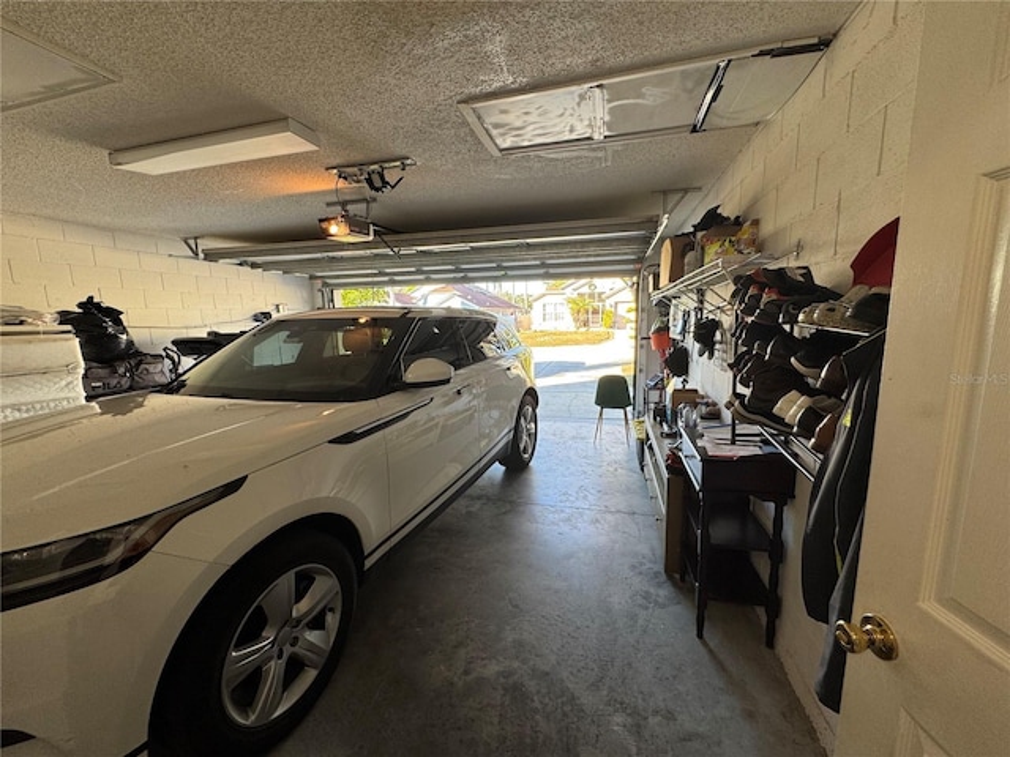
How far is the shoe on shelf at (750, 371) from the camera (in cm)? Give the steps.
Edges: (760, 354), (742, 387)
True span ≈ 13.6 cm
Span in pixels = √((760 − 742)² + (387 − 354)²) = 38 px
Focal length ≈ 400 px
Depth = focal length × true span / span in pixels = 400 × 13.6 / 38 = 143.2 cm
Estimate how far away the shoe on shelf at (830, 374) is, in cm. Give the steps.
Edges: (837, 355), (837, 397)
True span ≈ 11.1 cm
Span in pixels = 397 − 355 = 42 px
Depth = focal length × true span / span in pixels = 400 × 11.1 / 42 = 105.7 cm
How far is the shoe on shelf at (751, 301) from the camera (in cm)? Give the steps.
Edges: (759, 285), (745, 317)
True span ≈ 13.4 cm
Span in pixels = √((759 − 745)² + (317 − 285)²) = 35 px
Depth = focal length × true span / span in pixels = 400 × 13.4 / 35 = 153.1 cm
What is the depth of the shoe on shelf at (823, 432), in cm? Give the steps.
Edges: (837, 411), (815, 451)
True span ≈ 12.5 cm
Span in pixels = √((837 − 815)² + (451 − 411)²) = 46 px
Depth = focal length × true span / span in pixels = 400 × 12.5 / 46 = 108.7 cm
